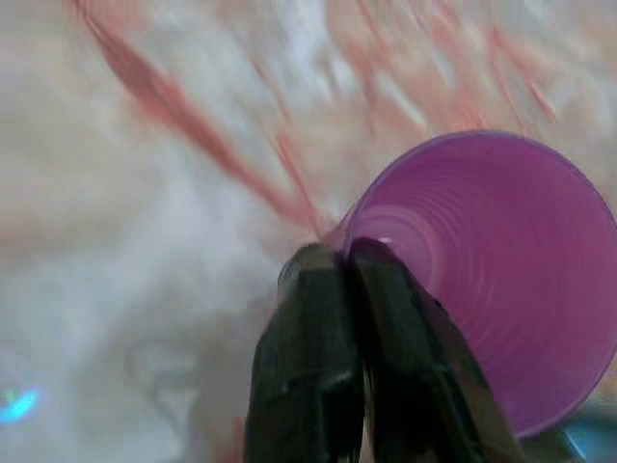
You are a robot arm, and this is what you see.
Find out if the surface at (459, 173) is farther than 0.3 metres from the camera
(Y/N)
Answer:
N
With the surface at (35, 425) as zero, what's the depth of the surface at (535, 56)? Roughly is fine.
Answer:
The surface at (535, 56) sits 0.12 metres further back.
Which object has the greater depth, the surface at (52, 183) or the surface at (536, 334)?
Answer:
I think the surface at (52, 183).
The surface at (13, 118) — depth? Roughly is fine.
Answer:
About 0.15 metres from the camera.
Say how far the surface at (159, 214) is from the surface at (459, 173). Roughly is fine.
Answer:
Roughly 0.12 metres.
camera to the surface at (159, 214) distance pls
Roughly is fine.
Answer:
About 0.16 metres.
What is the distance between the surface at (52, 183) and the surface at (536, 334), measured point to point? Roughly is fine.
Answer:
About 0.18 metres.
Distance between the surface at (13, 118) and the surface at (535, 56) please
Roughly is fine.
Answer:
Just about 0.29 metres.
